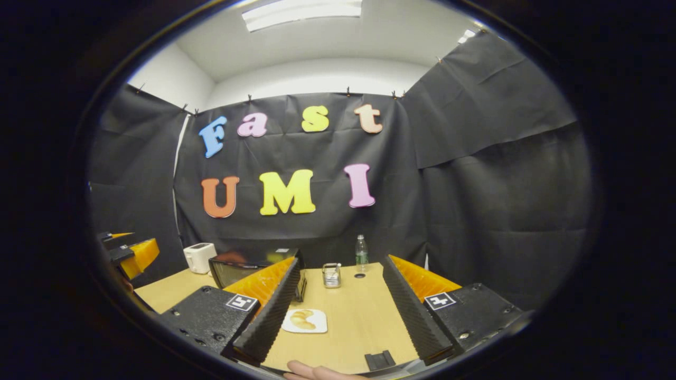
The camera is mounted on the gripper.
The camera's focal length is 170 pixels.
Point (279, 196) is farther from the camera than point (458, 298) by 94.3 centimetres.
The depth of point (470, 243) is 61.9 centimetres.
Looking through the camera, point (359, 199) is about 102.3 centimetres away.
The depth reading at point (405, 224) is 100.2 centimetres.
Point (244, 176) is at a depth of 98.5 centimetres.
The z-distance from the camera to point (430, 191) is 95.4 centimetres.
